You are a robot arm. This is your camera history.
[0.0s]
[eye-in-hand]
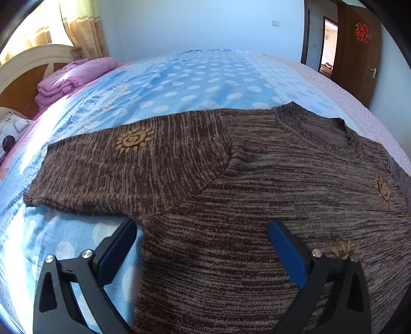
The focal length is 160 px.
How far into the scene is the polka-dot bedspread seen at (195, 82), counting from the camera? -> 33.4 cm
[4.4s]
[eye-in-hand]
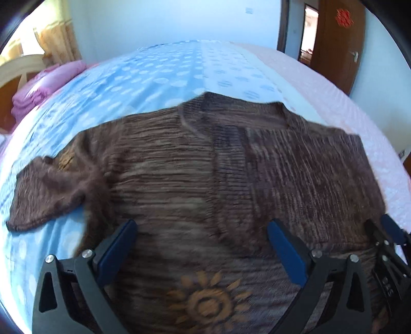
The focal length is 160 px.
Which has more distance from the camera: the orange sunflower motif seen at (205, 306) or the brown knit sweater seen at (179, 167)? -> the brown knit sweater
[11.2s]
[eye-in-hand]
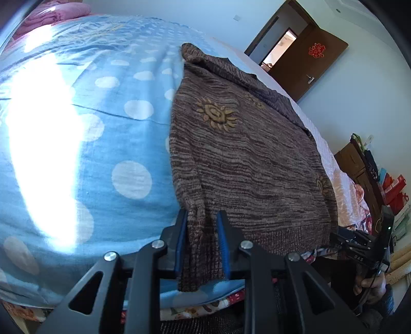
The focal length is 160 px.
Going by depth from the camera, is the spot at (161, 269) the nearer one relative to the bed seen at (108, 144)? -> yes
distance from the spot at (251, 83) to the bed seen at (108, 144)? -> 37.0 cm
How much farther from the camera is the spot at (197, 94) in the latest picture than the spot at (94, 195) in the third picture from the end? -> 4.9 cm
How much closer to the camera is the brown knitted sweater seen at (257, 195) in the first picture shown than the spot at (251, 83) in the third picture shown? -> 21.2 cm
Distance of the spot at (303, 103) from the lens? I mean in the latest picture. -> 193.3 cm
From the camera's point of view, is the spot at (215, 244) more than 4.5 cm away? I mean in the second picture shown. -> yes
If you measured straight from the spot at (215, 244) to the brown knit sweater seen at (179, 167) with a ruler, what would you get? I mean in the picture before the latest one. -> 7.2 cm
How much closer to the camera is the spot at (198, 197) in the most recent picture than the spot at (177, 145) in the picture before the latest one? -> 4.0 cm
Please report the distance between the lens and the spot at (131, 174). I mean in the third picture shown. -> 10.7 cm
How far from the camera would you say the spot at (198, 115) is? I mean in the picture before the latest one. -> 18.9 cm
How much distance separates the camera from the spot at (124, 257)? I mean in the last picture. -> 6.6 cm
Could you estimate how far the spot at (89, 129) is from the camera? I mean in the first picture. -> 23.1 cm
